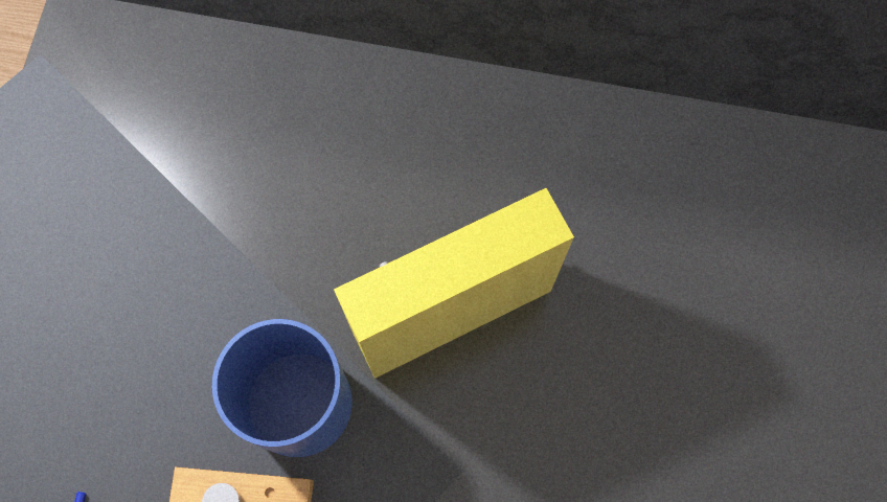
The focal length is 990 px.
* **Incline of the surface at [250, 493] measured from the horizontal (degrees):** 0°
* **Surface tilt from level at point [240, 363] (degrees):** 89°
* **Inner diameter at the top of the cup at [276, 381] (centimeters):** 9 centimeters
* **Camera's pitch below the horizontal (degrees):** 74°
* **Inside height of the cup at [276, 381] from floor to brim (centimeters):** 12 centimeters
